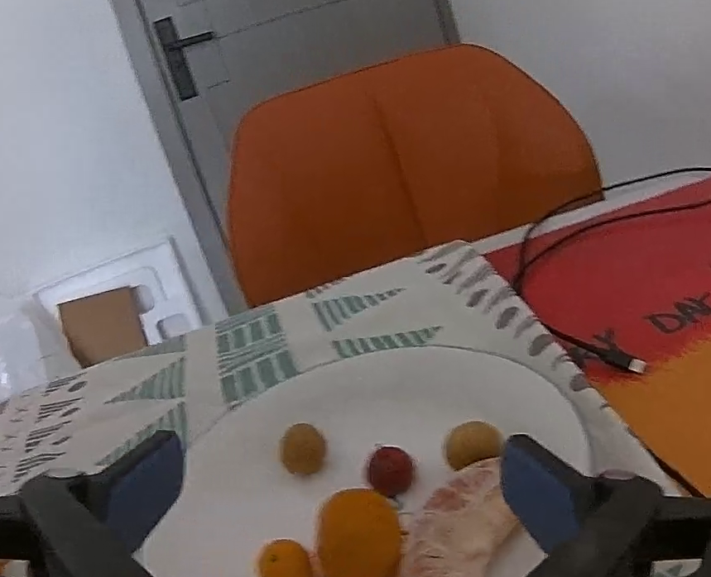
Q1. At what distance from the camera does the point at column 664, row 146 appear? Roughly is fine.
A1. 96 centimeters

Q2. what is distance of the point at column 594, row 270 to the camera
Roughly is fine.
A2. 46 centimeters

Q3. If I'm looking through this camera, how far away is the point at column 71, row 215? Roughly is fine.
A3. 163 centimeters

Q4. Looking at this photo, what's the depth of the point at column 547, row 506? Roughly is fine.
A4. 10 centimeters

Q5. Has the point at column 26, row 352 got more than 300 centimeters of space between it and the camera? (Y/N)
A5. N

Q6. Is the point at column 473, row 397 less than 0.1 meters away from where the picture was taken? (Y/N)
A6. N

